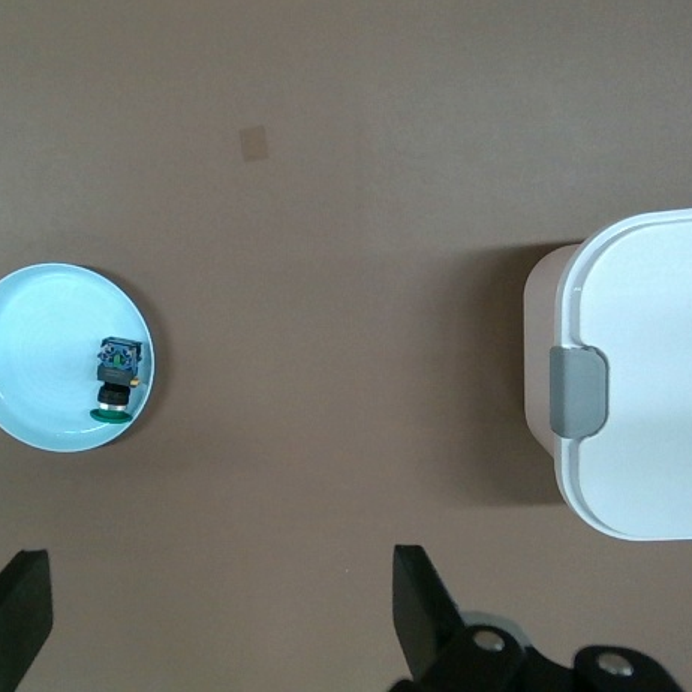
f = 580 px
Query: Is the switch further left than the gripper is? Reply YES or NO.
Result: YES
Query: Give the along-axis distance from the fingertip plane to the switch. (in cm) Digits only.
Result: 37.9
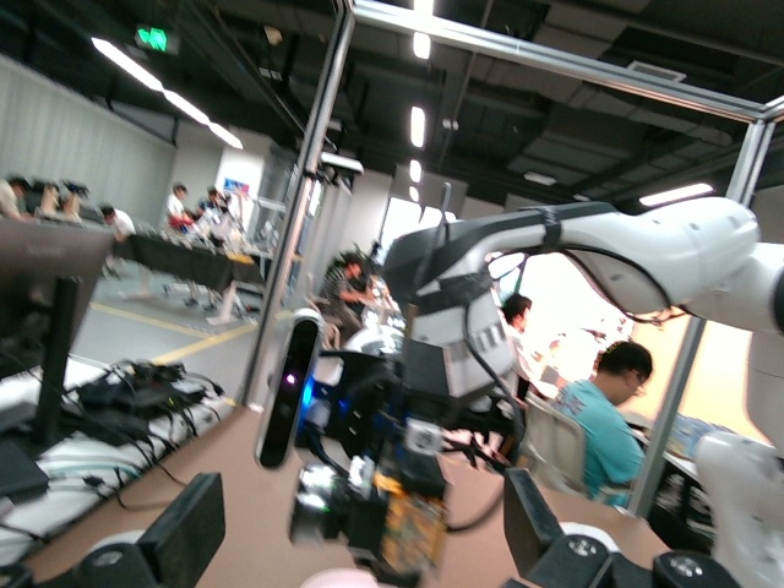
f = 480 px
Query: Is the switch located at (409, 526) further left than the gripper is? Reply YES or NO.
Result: NO
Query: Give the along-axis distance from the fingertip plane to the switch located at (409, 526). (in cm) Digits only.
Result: 13.0
